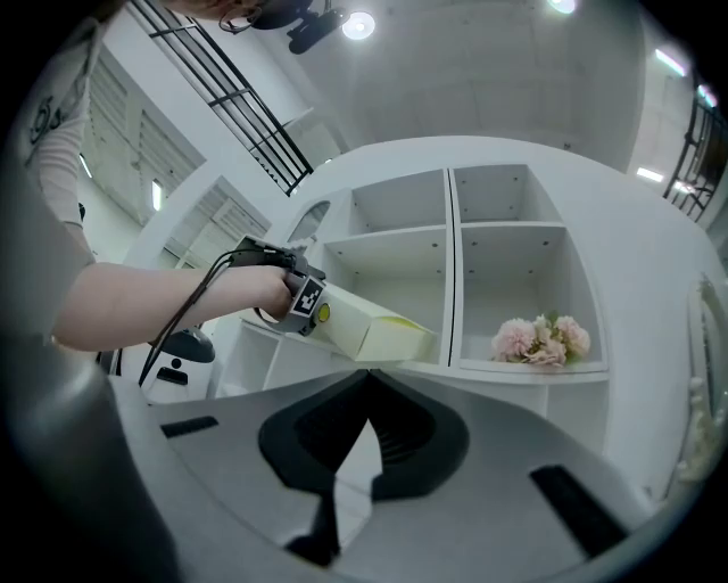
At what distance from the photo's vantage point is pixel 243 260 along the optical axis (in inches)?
8.36

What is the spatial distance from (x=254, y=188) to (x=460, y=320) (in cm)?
211.8

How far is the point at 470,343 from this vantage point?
0.430 metres

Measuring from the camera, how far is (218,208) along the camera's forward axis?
1.986 metres

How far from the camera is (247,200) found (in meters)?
1.442

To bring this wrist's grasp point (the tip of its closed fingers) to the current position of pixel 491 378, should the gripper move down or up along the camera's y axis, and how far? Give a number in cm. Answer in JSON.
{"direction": "down", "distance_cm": 7.9}

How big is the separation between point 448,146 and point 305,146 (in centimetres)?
317.1

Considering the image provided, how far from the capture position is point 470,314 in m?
0.466

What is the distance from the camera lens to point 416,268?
544 mm

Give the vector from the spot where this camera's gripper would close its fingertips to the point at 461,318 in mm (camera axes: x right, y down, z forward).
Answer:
(168, -3, 164)

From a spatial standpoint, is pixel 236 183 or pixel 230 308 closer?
pixel 230 308

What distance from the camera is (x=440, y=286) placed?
0.554 meters

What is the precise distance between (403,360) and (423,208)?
0.625 m

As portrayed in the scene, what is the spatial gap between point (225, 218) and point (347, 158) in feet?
6.809

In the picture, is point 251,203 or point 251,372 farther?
point 251,203

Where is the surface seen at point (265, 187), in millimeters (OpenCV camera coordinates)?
(-1117, -1118, 1575)

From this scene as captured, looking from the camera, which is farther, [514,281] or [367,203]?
[367,203]

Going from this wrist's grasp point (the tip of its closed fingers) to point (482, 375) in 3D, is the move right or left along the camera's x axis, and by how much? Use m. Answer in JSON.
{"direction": "right", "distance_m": 0.179}

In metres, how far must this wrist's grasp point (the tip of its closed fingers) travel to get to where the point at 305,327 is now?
0.175

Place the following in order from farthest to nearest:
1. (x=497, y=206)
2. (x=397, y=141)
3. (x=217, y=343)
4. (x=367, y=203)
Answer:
(x=397, y=141), (x=217, y=343), (x=367, y=203), (x=497, y=206)

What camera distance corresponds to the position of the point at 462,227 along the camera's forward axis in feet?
1.159

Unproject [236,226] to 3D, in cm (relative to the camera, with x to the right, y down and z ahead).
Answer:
(-212.5, -101.8, 230.7)

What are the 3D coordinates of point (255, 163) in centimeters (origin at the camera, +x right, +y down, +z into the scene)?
(-120.2, -135.0, 141.5)

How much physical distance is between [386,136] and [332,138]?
1.128 metres

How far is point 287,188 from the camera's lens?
80.73 inches

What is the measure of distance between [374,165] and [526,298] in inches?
58.66

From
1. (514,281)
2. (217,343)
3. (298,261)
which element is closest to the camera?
(298,261)
